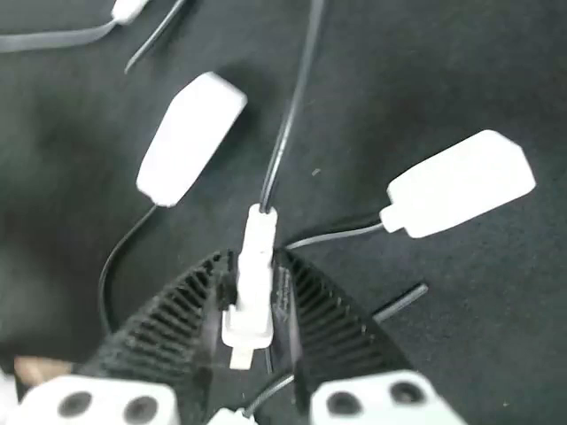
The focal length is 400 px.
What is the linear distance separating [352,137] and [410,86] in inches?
1.25

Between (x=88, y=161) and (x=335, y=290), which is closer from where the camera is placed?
(x=335, y=290)

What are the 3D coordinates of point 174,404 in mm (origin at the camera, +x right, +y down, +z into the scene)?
(-19, 36, 73)

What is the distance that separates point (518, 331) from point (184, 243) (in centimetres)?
18.1

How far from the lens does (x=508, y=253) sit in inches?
7.71

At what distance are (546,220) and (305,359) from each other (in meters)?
0.16

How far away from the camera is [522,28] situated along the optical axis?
15.9 centimetres

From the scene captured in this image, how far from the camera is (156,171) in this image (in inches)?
6.46

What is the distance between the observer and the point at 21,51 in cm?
17.7

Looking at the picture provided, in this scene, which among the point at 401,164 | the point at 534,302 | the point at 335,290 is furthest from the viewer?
the point at 534,302

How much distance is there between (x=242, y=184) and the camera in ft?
0.63

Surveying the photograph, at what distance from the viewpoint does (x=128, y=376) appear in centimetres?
8.2

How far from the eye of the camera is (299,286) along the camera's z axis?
113 millimetres

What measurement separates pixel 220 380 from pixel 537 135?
0.21m

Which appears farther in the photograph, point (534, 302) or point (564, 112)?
point (534, 302)

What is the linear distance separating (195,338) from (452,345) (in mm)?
175

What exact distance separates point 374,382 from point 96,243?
6.96 inches

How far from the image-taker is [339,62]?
16.9 centimetres

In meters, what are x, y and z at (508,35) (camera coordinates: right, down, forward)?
(0.092, -0.068, 0.160)

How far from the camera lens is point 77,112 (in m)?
0.19

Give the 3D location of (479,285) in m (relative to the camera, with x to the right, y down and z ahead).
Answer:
(0.101, 0.040, 0.203)

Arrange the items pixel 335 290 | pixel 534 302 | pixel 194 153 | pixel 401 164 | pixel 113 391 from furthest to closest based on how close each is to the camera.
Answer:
pixel 534 302 → pixel 401 164 → pixel 194 153 → pixel 335 290 → pixel 113 391

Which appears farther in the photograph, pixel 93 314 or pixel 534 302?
pixel 93 314
